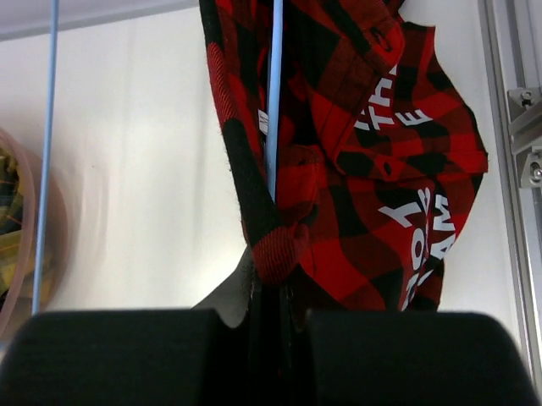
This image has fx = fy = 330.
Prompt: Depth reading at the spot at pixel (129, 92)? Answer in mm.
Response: 580mm

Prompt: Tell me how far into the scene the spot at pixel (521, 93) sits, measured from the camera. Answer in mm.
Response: 386mm

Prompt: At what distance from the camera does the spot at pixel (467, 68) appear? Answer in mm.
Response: 445mm

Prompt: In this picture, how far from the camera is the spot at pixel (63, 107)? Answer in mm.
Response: 615mm

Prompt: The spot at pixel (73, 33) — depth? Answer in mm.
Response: 635mm

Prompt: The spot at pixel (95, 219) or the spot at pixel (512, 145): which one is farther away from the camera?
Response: the spot at pixel (95, 219)

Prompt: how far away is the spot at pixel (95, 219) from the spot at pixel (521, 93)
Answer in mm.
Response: 642mm

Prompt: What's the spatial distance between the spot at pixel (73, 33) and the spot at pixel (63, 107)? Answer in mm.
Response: 152mm

